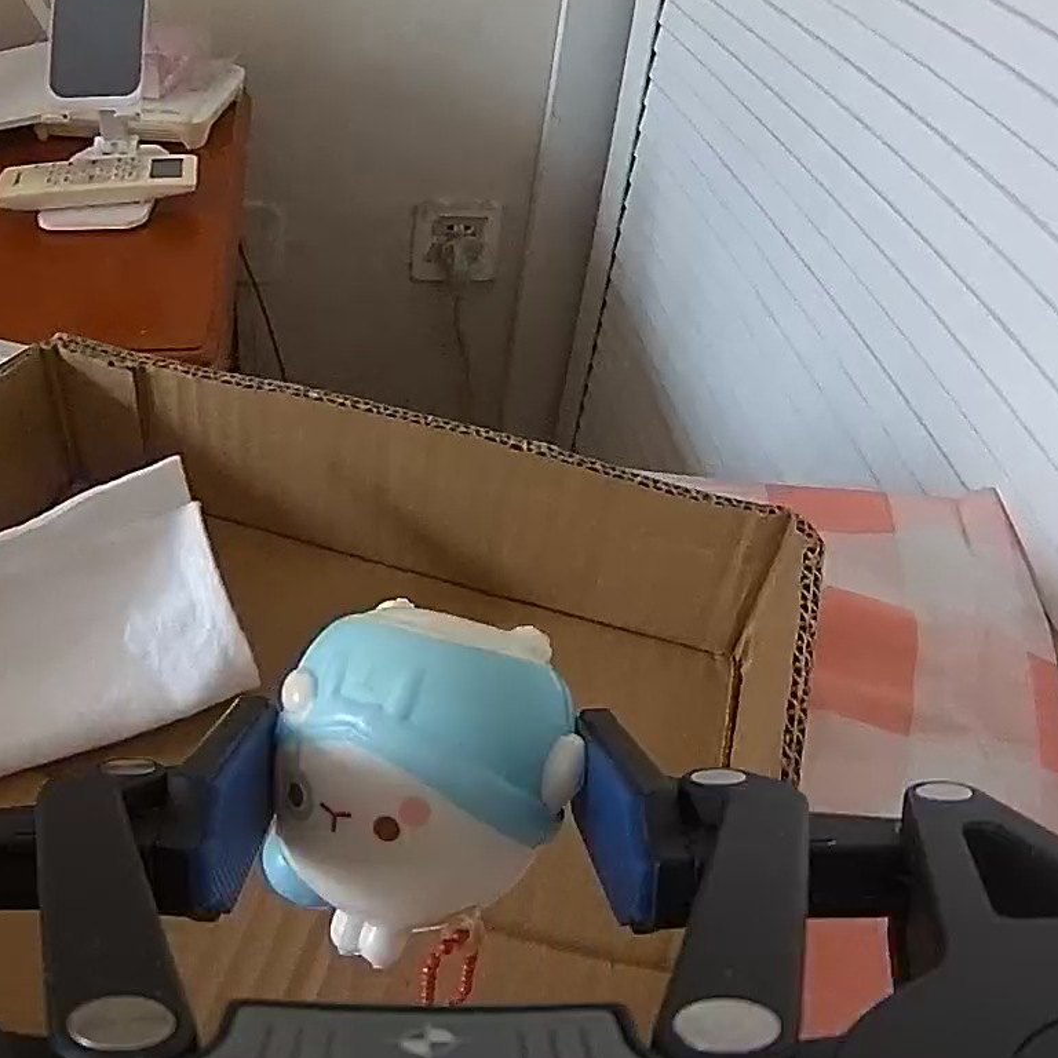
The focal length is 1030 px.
* **the round blue-capped plush toy measured width:** 0.037 meters
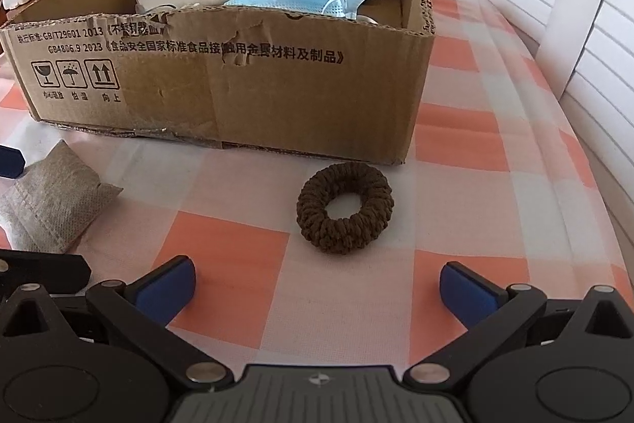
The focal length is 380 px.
* **the brown knitted scrunchie measured width:** 0.044 meters
